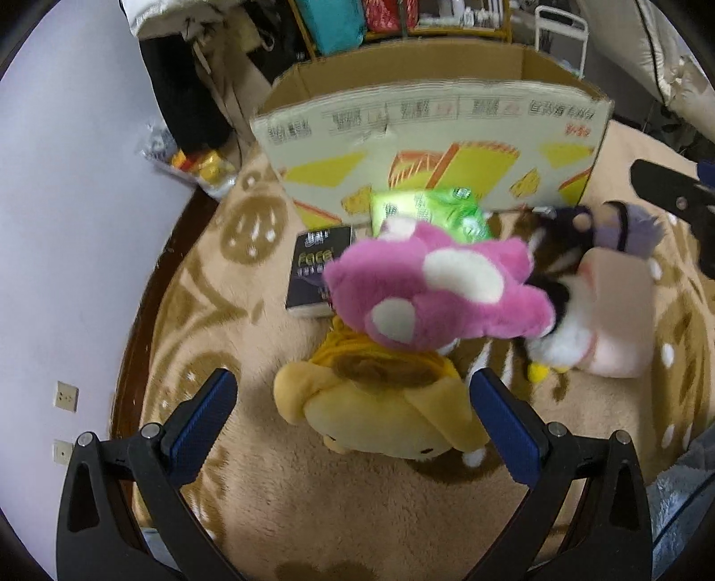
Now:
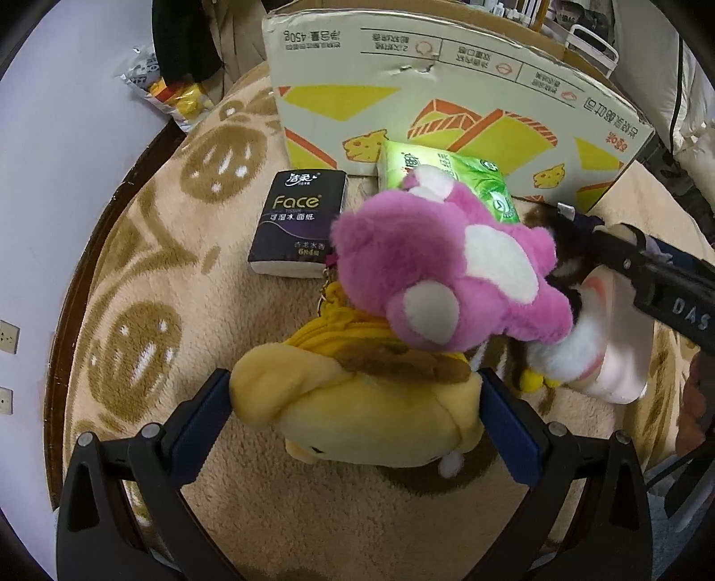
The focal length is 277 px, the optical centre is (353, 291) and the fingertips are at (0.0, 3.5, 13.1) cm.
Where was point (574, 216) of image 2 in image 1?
[555, 213]
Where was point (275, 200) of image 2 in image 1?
[299, 258]
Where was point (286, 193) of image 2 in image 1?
[306, 251]
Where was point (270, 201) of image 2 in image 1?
[295, 259]
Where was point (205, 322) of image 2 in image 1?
[259, 362]
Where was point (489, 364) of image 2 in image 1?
[493, 363]
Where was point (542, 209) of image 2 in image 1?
[528, 215]
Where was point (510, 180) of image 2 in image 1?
[488, 199]
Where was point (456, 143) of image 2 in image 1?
[431, 181]
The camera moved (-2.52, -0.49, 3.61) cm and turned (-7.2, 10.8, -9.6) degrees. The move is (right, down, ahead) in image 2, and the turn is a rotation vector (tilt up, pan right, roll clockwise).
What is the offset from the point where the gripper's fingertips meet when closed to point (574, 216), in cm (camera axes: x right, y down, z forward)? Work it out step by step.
Match in image 1: (555, 213)
Lens distortion: too large to triangulate
Depth by eye ~ 13.6 cm
Right of the camera ~ 14.8 cm
Down from the camera ~ -5.0 cm
Offset = (right, down, depth) - fingertips = (14.8, -5.0, 13.6) - (0.0, 3.5, 13.1) = (14.8, -8.5, 0.5) cm
Between the fingers? no
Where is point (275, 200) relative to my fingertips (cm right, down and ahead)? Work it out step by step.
Match in image 1: (299, 258)
Lens distortion: too large to triangulate
Depth by eye ~ 14.5 cm
Right of the camera ~ -4.4 cm
Down from the camera ~ -5.1 cm
Offset = (right, down, depth) - fingertips = (-4.4, -5.1, 14.5) - (0.0, 3.5, 13.1) = (-4.4, -8.6, 1.4) cm
Between the fingers? no
